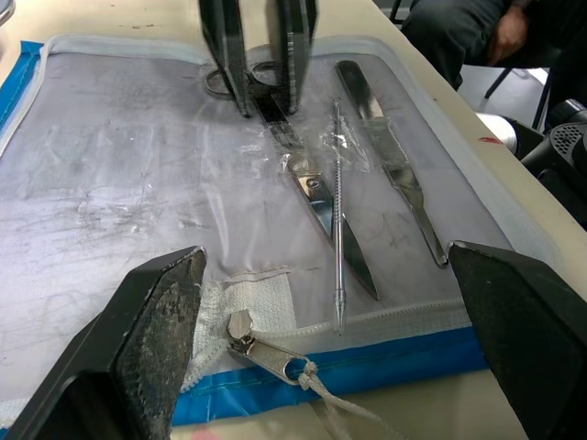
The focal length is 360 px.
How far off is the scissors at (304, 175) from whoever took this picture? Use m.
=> around 0.129 m
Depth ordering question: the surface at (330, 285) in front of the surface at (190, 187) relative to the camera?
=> yep
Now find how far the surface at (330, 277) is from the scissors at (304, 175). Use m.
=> around 0.041 m
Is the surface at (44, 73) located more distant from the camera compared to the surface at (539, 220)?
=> yep
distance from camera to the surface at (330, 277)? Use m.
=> around 0.104 m
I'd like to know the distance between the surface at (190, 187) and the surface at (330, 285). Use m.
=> around 0.056 m
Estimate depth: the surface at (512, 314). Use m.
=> around 0.073 m
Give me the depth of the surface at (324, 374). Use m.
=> around 0.087 m
